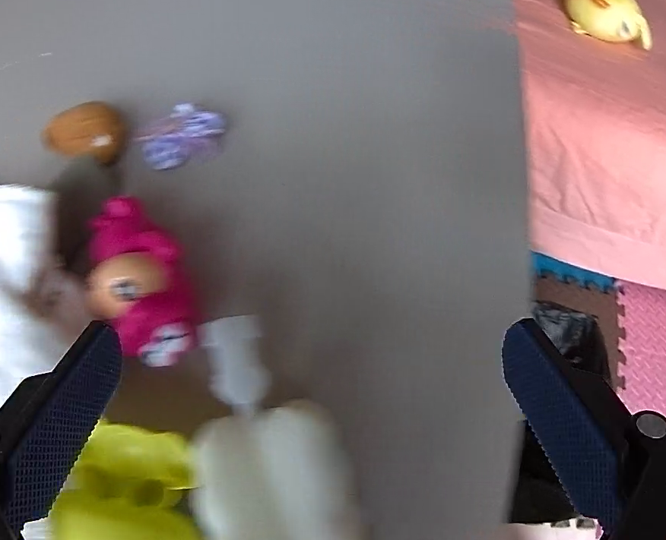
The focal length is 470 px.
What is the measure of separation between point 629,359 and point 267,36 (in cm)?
108.1

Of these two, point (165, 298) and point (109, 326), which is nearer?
point (109, 326)

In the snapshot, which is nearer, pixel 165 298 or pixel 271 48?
pixel 165 298

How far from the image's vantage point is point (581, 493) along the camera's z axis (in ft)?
0.228

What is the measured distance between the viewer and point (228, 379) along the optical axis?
5.99 inches

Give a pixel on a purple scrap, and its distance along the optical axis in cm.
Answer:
(182, 135), 21.7 cm

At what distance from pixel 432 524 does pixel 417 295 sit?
9.5 centimetres

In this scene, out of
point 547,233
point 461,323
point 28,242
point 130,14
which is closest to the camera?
point 28,242

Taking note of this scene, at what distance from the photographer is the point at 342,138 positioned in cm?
24.0

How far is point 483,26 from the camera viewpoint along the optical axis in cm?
31.4

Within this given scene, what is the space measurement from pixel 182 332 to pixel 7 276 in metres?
0.063

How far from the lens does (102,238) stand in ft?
0.539

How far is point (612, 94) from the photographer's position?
736 millimetres

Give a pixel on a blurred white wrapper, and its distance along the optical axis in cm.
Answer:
(289, 526), 12.1 cm

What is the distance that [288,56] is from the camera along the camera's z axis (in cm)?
27.6

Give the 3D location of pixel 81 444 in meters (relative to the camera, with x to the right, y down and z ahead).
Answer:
(-0.052, 0.039, 0.084)

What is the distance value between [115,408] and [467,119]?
0.233m

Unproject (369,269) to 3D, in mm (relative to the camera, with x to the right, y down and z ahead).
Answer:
(15, 0, 201)

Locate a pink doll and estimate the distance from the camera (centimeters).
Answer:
(144, 284), 15.1 centimeters

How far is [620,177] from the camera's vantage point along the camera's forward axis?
79.4 centimetres

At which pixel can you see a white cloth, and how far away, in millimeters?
(2,299), 122 millimeters

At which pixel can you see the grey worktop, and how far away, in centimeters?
(312, 84), 26.2 centimeters
